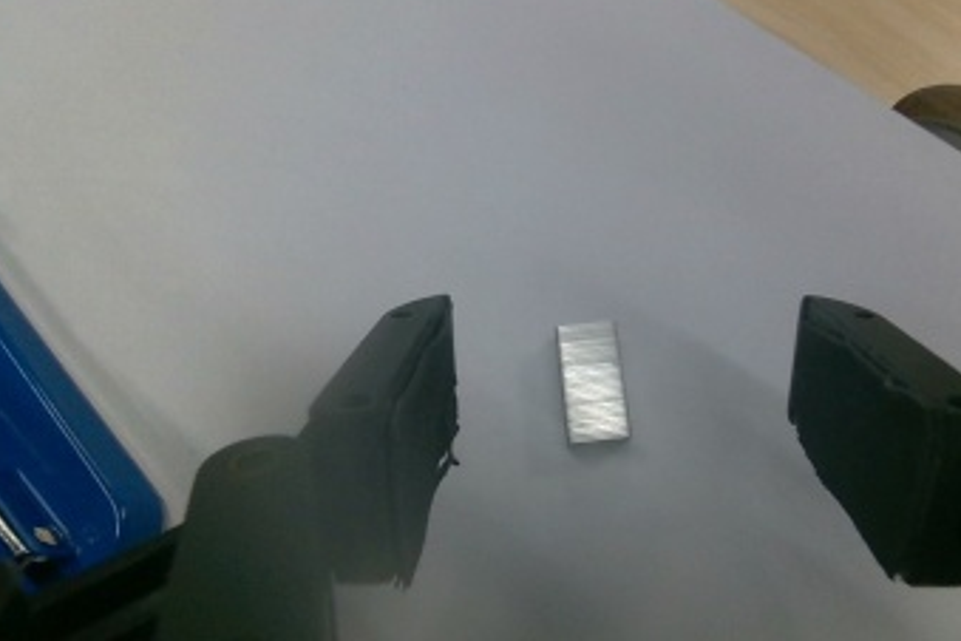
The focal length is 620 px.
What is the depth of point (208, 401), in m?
0.130
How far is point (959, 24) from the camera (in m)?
0.188
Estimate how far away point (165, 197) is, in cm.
14.6
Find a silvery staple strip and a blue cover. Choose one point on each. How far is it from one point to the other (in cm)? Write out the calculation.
Silvery staple strip: at (588, 347), depth ≈ 12.6 cm
Blue cover: at (63, 480), depth ≈ 11.3 cm
Gap across the image ≈ 10.0 cm
Depth gap = 12.6 - 11.3 = 1.3 cm
Straight-line distance = √(gap across the image² + depth gap²) = √(10.0² + 1.3²) = 10.1 cm
